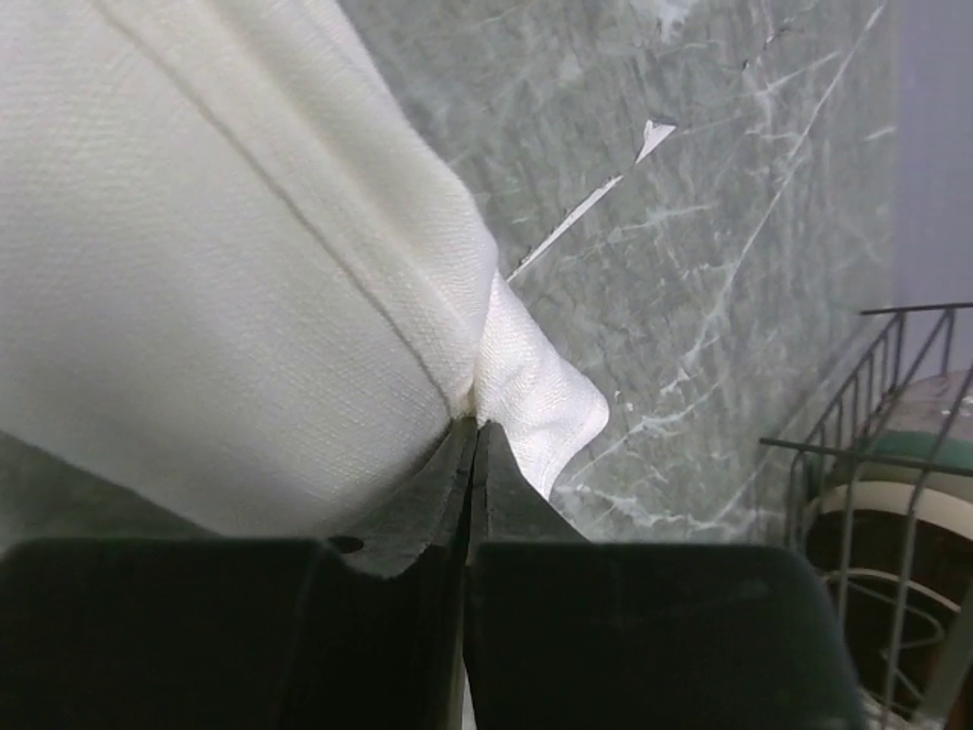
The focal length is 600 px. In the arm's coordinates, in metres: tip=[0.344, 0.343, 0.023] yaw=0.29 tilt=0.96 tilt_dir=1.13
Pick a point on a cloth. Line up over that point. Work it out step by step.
Cloth: at (259, 304)
Where the gripper would land: (443, 423)
Error right in the picture ≈ -0.051 m
Error up in the picture ≈ 0.037 m
Picture right, in the arm's axes = (cos(yaw), sin(yaw)) = (cos(0.29), sin(0.29)) = (0.958, 0.286)
Picture up, in the arm's axes = (-sin(yaw), cos(yaw)) = (-0.286, 0.958)
Move = error right × picture right + error up × picture up = -0.051 × (0.958, 0.286) + 0.037 × (-0.286, 0.958) = (-0.059, 0.021) m
Goal = tip + move = (0.344, 0.343) + (-0.059, 0.021) = (0.285, 0.364) m
Distance to move = √((-0.059)² + 0.021²) = 0.063 m
Lined up before the move (within 0.02 m)? 0.063 ≥ 0.02, so no
